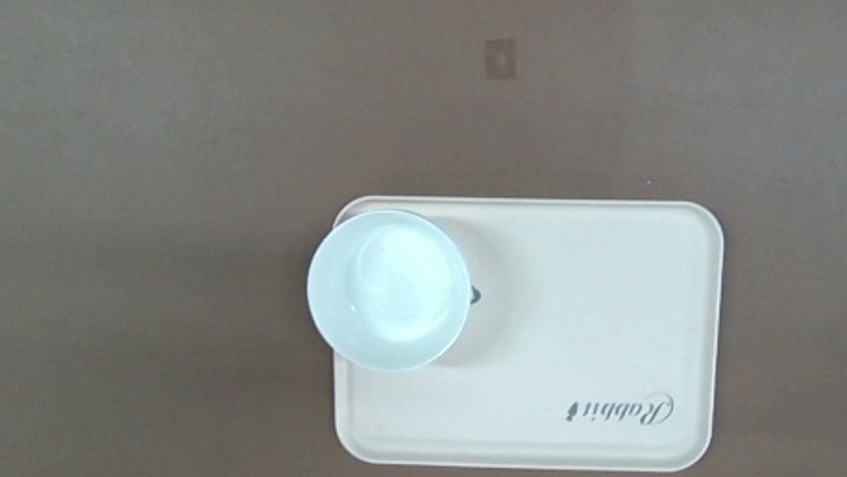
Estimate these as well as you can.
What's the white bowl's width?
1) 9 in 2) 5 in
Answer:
2)
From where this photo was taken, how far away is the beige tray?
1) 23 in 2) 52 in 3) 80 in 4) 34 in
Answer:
1)
